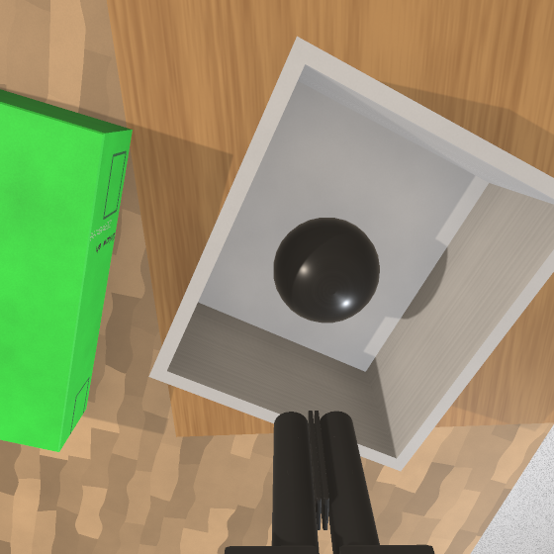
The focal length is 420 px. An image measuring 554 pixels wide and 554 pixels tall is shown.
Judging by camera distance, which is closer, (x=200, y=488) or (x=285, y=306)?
(x=285, y=306)

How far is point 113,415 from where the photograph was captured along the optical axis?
33.4cm

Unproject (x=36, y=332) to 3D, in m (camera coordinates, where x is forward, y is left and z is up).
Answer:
(0.253, 0.145, -0.034)

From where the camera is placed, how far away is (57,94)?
24.8cm

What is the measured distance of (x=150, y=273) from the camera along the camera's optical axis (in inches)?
11.39

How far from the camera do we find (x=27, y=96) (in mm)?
248

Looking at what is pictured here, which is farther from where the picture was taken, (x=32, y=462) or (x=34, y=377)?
(x=32, y=462)

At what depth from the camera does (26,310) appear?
0.247 m

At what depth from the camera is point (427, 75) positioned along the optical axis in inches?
9.68

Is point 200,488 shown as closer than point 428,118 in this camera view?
No

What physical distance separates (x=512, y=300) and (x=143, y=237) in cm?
22.0

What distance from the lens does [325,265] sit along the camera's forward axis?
0.221 m

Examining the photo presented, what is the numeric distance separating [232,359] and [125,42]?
0.192m

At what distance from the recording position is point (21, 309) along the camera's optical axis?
247 mm

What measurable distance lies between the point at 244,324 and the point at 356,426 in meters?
0.101

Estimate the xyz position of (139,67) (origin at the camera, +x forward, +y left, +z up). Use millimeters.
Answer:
(243, 79, 121)

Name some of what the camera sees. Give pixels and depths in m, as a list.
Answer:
- ball (326, 270): 0.221 m
- box (52, 261): 0.236 m
- bin (420, 234): 0.278 m

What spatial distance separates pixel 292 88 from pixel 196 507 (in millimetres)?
355
